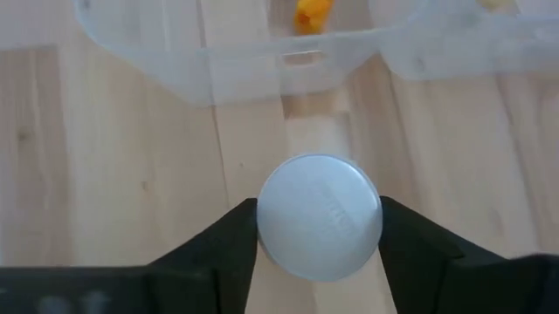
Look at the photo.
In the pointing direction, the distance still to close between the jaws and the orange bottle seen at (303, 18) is 11.2cm.
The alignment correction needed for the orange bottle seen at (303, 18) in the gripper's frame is 0.4cm to the right and 7.7cm up.
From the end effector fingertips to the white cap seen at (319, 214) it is 1.3cm.
